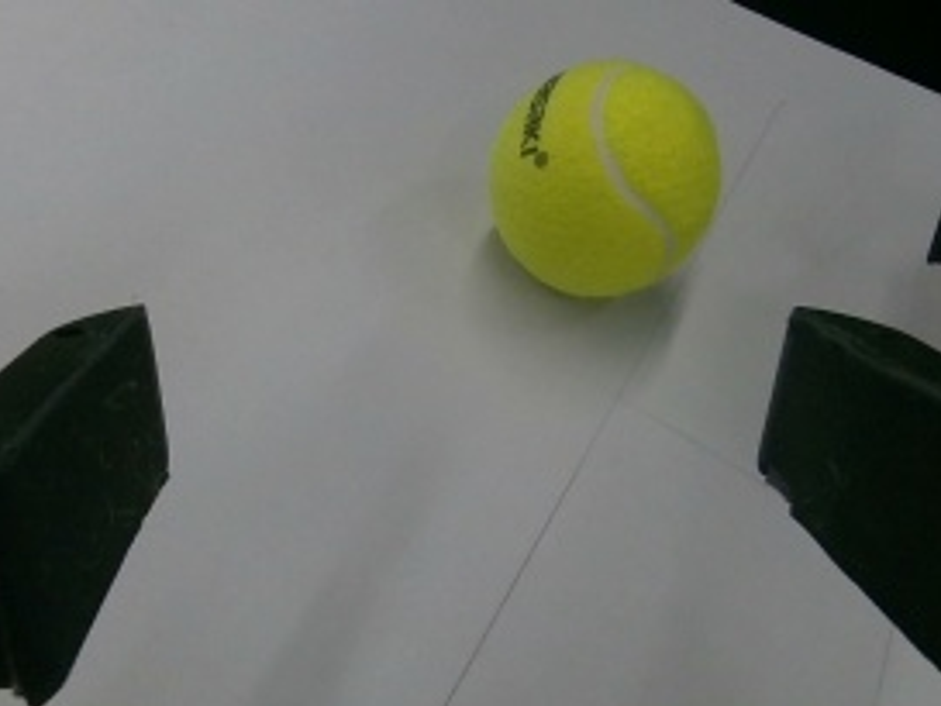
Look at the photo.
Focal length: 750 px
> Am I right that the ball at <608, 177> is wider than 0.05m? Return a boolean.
true
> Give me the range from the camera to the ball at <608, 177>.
191mm
